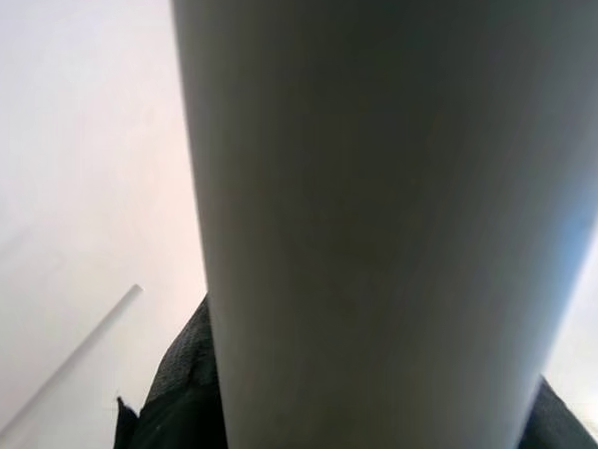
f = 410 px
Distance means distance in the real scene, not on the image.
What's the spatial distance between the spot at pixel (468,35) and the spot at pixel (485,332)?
1.5 inches
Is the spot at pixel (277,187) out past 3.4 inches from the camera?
No
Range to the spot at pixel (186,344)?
2.8 inches
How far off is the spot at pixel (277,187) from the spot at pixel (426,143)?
0.7 inches
